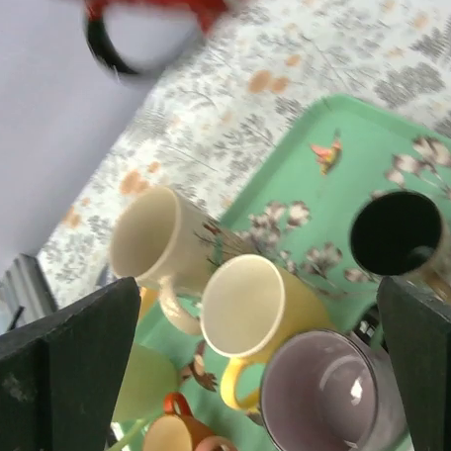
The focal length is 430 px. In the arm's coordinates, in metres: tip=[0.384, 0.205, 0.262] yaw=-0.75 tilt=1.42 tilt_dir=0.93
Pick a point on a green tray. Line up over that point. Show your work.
Green tray: pixel (292, 211)
Going straight down, the gripper lands at: (432, 387)
Offset right in the image ≈ -0.113 m
Offset up in the image ≈ 0.195 m
Image right, in the arm's axes = (cos(yaw), sin(yaw)) = (cos(-0.75), sin(-0.75)) = (0.732, -0.682)
Image up, in the arm's axes = (-sin(yaw), cos(yaw)) = (0.682, 0.732)
Move = offset right · image right + offset up · image up = -0.113 · (0.732, -0.682) + 0.195 · (0.682, 0.732) = (0.050, 0.220) m
Goal = tip + move = (0.384, 0.205) + (0.050, 0.220) = (0.434, 0.425) m
Distance to move = √(0.050² + 0.220²) = 0.226 m
Lined up before moving (within 0.02 m)? 0.226 ≥ 0.02, so no
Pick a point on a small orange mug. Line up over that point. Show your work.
Small orange mug: pixel (181, 441)
Going straight down, the gripper lands at: (432, 387)
Offset right in the image ≈ -0.209 m
Offset up in the image ≈ -0.034 m
Image right, in the arm's axes = (cos(yaw), sin(yaw)) = (cos(-0.75), sin(-0.75)) = (0.732, -0.682)
Image up, in the arm's axes = (-sin(yaw), cos(yaw)) = (0.682, 0.732)
Move = offset right · image right + offset up · image up = -0.209 · (0.732, -0.682) + (-0.034) · (0.682, 0.732) = (-0.176, 0.118) m
Goal = tip + move = (0.384, 0.205) + (-0.176, 0.118) = (0.208, 0.323) m
Distance to move = √((-0.176)² + 0.118²) = 0.212 m
Lined up before moving (within 0.02 m)? 0.212 ≥ 0.02, so no
